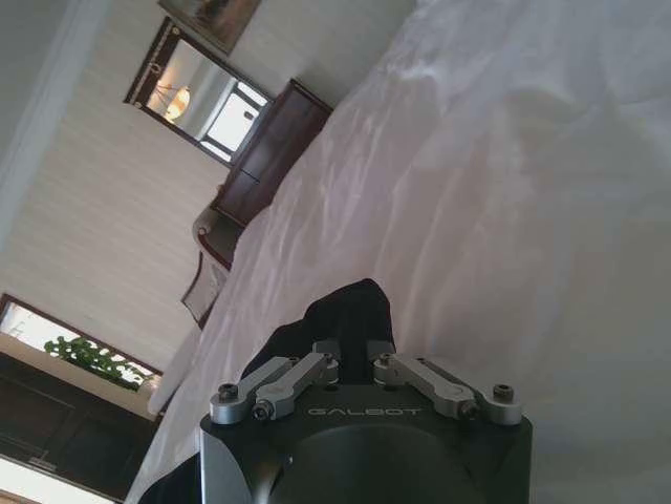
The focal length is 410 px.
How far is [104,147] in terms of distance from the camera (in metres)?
3.438

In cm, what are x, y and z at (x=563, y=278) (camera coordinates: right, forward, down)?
(12.3, 21.7, 1.2)

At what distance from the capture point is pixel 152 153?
11.400 feet

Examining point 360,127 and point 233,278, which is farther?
point 233,278

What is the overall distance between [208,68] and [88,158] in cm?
129.3

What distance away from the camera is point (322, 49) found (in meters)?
3.221

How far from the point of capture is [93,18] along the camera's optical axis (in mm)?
3047

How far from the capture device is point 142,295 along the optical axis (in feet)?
13.055

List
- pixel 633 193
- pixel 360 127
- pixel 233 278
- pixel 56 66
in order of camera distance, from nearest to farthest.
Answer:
1. pixel 633 193
2. pixel 360 127
3. pixel 233 278
4. pixel 56 66

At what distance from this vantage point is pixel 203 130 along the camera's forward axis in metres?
3.391

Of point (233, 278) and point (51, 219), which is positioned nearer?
point (233, 278)

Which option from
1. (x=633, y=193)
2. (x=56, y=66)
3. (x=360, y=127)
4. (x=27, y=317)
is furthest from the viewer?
(x=27, y=317)

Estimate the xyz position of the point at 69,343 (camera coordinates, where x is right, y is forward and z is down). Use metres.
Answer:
(-2.809, 4.372, 0.947)

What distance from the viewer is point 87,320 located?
4.045 m

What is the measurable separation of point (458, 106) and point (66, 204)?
4.035 metres

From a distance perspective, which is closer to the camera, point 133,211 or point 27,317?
point 133,211

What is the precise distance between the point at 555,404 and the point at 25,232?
14.845 feet

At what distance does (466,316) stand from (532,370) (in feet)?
0.214

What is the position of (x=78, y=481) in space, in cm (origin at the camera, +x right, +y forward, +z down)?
(-236.0, 379.5, 210.4)

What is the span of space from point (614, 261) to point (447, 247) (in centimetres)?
13.4

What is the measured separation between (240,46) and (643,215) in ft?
11.473

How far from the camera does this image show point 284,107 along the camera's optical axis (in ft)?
9.640

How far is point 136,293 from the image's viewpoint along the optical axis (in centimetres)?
396.5
